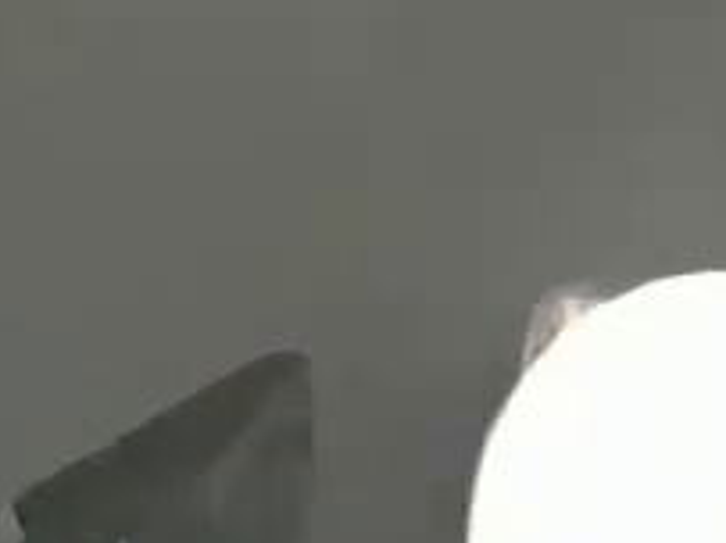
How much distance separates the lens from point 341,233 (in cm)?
21.6

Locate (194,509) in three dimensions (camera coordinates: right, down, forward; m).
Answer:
(-0.011, 0.015, 0.079)

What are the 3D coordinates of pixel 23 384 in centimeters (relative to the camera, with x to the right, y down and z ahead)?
(-6.0, 2.0, 22.2)

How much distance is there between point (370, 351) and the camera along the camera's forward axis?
0.697 ft

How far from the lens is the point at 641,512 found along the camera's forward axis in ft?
0.322

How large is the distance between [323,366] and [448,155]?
4.4 cm

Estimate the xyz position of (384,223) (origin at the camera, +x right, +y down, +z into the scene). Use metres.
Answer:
(0.005, -0.009, 0.215)

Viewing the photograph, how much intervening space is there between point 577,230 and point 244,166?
2.46 inches

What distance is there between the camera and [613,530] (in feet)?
0.323

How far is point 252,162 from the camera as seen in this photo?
0.721ft

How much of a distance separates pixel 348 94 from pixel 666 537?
0.136 metres

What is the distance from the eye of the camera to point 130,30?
0.226 meters

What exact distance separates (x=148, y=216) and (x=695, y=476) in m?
0.144

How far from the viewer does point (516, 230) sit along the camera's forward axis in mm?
211

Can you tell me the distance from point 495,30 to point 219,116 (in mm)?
54

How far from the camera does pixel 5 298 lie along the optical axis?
8.83 inches

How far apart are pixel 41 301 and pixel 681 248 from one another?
0.384 ft

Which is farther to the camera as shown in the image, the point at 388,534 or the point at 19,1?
the point at 19,1

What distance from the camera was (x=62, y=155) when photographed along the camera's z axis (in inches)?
8.88
